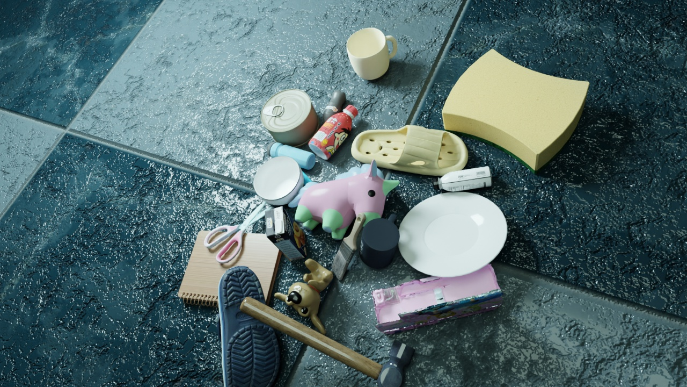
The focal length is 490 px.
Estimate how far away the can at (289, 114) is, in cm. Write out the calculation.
Endpoints: (260, 117), (318, 117)
Actual size ≈ 13.9 cm
Size in pixels = 318 − 260 = 58 px
Depth = focal length × actual size / size in pixels = 490 × 13.9 / 58 = 117.4 cm
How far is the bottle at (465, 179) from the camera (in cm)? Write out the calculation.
Endpoints: (433, 184), (491, 175)
Actual size ≈ 12.0 cm
Size in pixels = √((491 − 433)² + (184 − 175)²) = 59 px
Depth = focal length × actual size / size in pixels = 490 × 12.0 / 59 = 99.7 cm
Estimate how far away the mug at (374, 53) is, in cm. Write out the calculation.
Endpoints: (371, 27), (371, 80)
Actual size ≈ 12.8 cm
Size in pixels = 80 − 27 = 53 px
Depth = focal length × actual size / size in pixels = 490 × 12.8 / 53 = 118.3 cm
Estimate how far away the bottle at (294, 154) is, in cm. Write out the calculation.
Endpoints: (268, 147), (315, 163)
Actual size ≈ 11.5 cm
Size in pixels = √((315 − 268)² + (163 − 147)²) = 50 px
Depth = focal length × actual size / size in pixels = 490 × 11.5 / 50 = 112.7 cm
